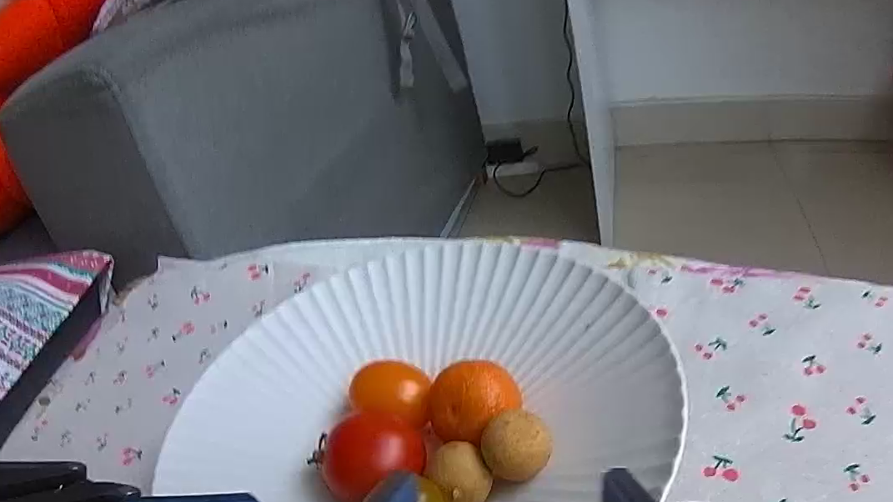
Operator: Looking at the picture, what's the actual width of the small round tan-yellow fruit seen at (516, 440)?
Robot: 2.4 centimetres
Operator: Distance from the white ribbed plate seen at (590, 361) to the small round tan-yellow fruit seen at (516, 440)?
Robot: 5.2 centimetres
